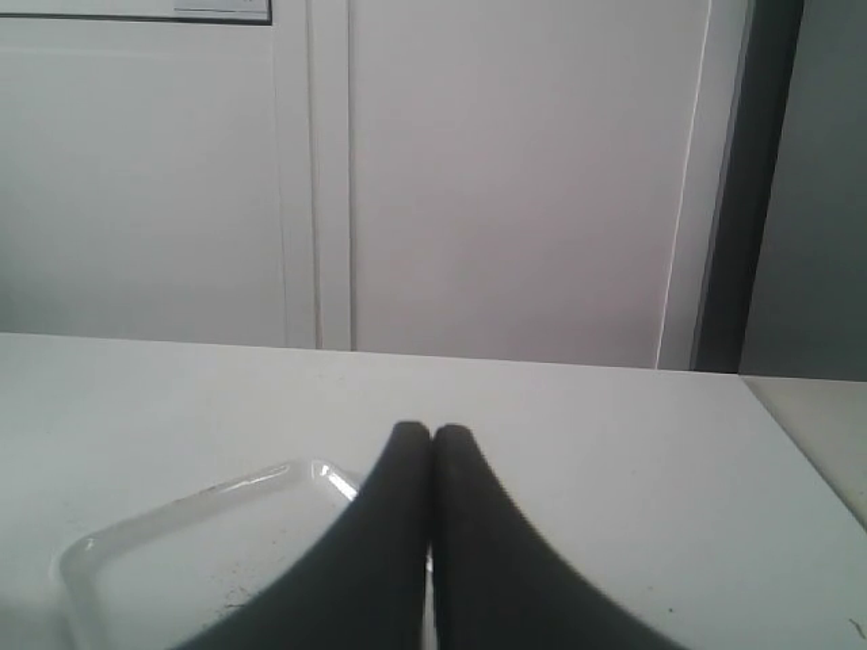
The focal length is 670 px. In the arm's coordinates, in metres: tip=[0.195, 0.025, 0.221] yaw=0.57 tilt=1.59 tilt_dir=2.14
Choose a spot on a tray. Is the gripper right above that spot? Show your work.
Tray: at (151, 564)
Where the gripper would land: below the image
Error right in the image ≈ -0.178 m
Error up in the image ≈ 0.248 m
Image right, in the arm's axes = (cos(yaw), sin(yaw)) = (cos(0.57), sin(0.57)) = (0.842, 0.540)
Image up, in the arm's axes = (-sin(yaw), cos(yaw)) = (-0.540, 0.842)
Move = error right · image right + error up · image up = -0.178 · (0.842, 0.540) + 0.248 · (-0.540, 0.842) = (-0.284, 0.113) m
New position = tip + move = (0.195, 0.025) + (-0.284, 0.113) = (-0.089, 0.138) m
Length of the move = √((-0.284)² + 0.113²) = 0.306 m
Lined up (within 0.02 m)? 0.306 ≥ 0.02, so no
